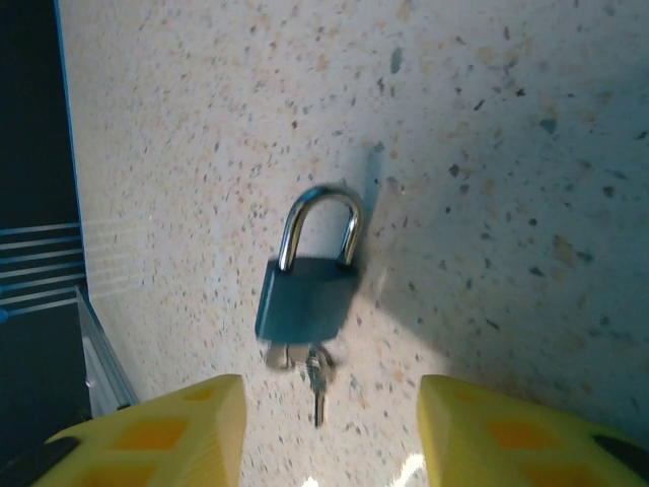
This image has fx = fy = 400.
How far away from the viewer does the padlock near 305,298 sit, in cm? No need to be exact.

10 cm

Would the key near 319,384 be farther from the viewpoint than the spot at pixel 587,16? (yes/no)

Yes

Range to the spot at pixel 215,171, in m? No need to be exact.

0.17 m

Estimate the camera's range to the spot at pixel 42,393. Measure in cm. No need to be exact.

55 cm

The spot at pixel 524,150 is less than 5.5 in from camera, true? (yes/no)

Yes

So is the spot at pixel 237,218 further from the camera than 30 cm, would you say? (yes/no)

No

